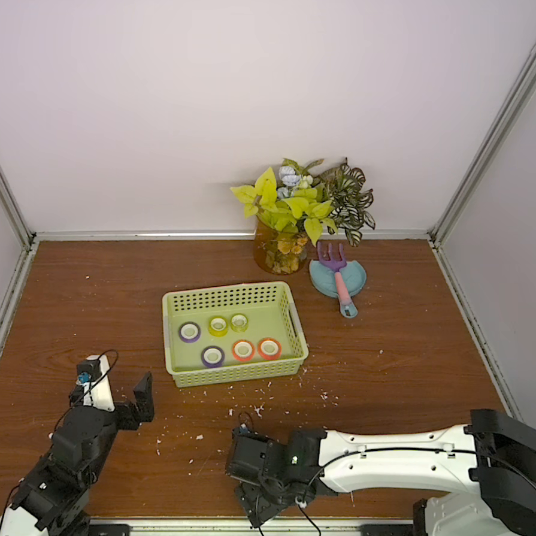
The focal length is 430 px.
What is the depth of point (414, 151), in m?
1.05
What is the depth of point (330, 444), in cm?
55.6
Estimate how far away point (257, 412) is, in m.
0.91
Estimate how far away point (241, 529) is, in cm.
78.4
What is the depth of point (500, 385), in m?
0.99
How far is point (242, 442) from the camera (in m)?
0.63
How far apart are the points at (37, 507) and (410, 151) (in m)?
1.06
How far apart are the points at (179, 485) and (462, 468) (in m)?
0.53
